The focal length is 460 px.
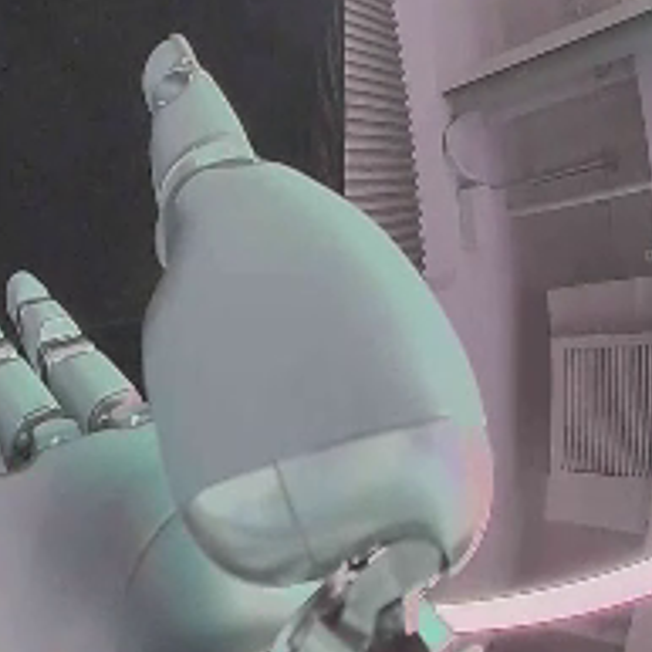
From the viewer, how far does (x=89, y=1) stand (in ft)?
2.143

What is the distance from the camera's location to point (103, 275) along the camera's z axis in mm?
739

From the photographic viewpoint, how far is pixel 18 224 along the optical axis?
2.085 ft

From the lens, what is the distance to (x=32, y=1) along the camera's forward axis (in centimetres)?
58.1

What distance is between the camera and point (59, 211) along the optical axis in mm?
675

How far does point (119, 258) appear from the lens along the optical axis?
29.56 inches
